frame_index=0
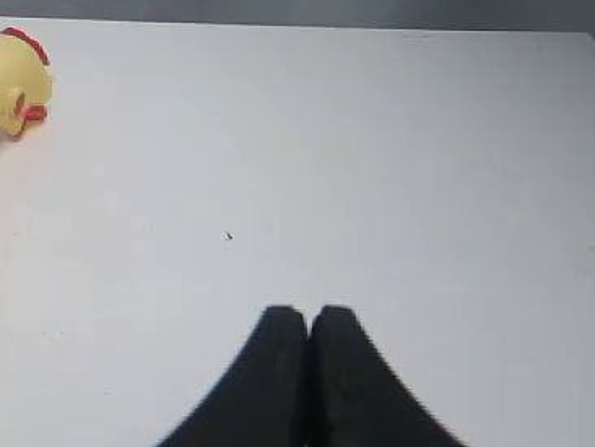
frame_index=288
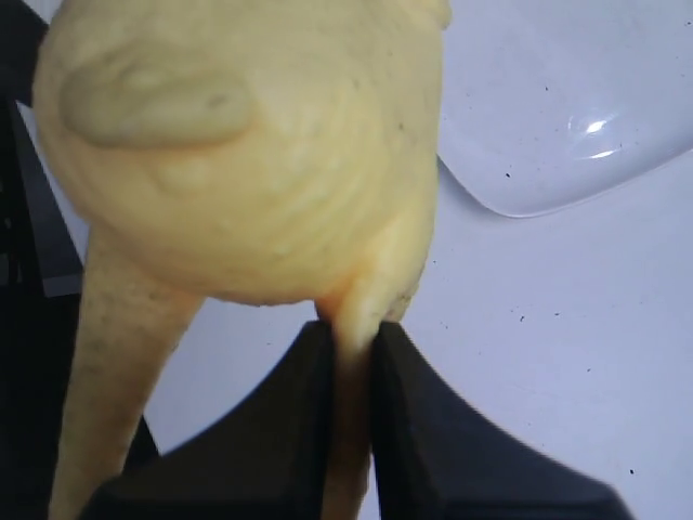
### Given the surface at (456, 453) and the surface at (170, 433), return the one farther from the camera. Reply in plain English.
The surface at (170, 433) is further away.

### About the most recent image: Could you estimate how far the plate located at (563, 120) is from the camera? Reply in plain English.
About 36.7 centimeters from the camera.

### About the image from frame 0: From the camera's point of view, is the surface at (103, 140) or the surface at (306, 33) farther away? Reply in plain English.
It's the surface at (306, 33).

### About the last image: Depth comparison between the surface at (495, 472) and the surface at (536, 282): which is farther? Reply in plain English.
Looks like the surface at (536, 282).

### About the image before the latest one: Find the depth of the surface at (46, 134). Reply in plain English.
It's roughly 50.4 centimeters from the lens.

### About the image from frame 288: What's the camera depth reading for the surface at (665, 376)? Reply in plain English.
Roughly 33.5 centimeters.

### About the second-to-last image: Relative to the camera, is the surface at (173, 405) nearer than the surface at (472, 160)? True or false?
true

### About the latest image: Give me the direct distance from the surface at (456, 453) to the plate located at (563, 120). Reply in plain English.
Approximately 34.7 centimeters.

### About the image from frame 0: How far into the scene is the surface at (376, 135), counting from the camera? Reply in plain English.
I'd say 52.1 centimeters.

